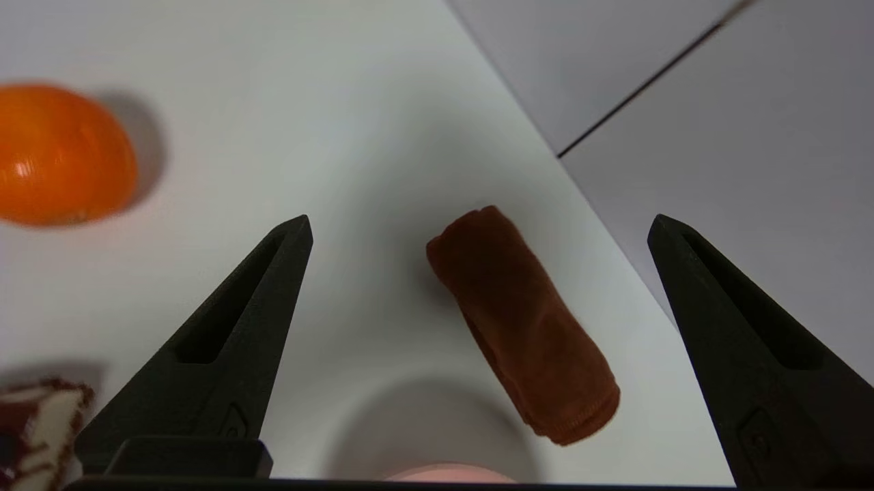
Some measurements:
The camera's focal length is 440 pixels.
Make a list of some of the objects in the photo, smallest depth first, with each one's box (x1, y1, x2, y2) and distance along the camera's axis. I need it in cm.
red and white package: [0, 379, 94, 491], 21.5 cm
orange fruit: [0, 85, 137, 226], 21.6 cm
brown folded cloth: [427, 206, 620, 445], 27.0 cm

